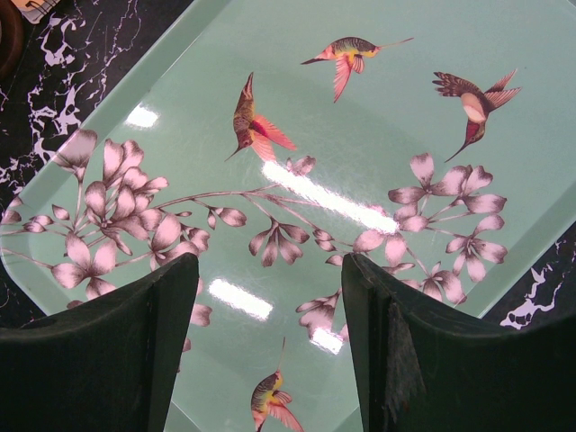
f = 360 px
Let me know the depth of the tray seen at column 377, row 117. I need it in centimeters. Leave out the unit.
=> 26.5
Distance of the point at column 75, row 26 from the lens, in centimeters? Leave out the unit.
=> 28.5
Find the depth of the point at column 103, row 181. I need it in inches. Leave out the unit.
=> 10.9
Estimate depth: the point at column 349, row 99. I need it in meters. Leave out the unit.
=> 0.266
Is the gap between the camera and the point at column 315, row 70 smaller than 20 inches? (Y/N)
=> Y
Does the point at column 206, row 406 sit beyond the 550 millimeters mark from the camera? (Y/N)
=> N
